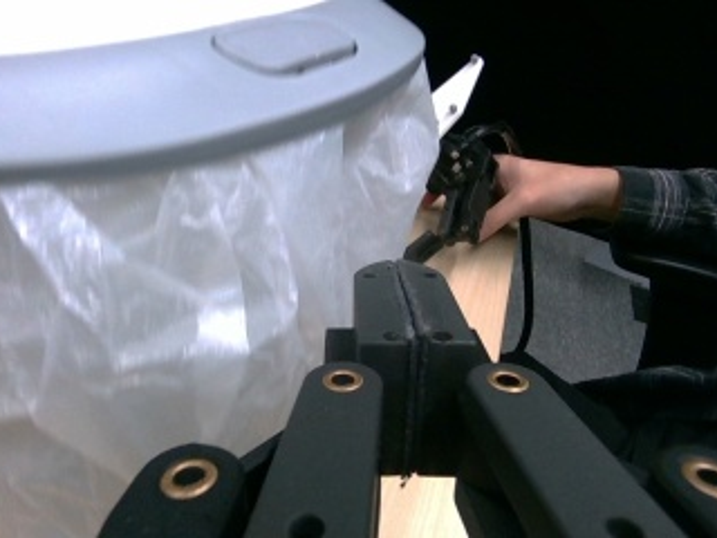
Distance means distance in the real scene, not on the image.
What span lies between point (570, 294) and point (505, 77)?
41.89 inches

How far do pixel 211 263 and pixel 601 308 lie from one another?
163.1 centimetres

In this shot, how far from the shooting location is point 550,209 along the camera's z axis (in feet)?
1.491

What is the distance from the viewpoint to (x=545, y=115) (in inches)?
26.45

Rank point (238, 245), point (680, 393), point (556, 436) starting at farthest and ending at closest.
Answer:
point (680, 393), point (238, 245), point (556, 436)

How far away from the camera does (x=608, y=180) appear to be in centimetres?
44.9

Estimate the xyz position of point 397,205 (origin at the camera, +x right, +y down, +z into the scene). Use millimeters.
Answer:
(13, -21, 158)

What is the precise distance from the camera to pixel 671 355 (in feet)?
1.687

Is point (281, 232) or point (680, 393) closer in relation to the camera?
point (281, 232)

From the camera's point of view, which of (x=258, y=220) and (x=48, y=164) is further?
(x=258, y=220)

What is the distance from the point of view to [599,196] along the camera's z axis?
0.449 meters

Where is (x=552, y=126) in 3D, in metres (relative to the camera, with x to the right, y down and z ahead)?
(0.268, -0.197, 0.676)

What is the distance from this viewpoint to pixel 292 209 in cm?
10.8

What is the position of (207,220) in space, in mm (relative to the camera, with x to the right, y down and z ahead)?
(-29, -9, 93)

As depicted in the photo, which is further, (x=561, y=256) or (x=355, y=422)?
(x=561, y=256)

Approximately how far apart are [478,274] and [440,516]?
23.8 cm

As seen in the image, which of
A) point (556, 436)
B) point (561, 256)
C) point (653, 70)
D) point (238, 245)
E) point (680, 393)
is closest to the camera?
point (556, 436)

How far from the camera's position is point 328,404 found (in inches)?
2.62

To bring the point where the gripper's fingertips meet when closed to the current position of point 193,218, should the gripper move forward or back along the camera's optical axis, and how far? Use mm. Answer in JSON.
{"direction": "back", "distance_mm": 22}

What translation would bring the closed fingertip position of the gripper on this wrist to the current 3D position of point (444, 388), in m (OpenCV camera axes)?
(0.006, 0.013, -0.032)

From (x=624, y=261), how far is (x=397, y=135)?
0.415 meters

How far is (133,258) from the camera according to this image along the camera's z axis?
87mm

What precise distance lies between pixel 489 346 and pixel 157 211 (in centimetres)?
35.0

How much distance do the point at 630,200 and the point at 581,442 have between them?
0.450 meters

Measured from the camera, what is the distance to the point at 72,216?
8.1 centimetres

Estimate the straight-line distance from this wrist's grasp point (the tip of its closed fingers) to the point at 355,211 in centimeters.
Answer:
4.0

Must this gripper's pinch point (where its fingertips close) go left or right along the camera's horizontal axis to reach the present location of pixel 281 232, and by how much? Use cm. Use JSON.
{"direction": "left", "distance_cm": 2.5}
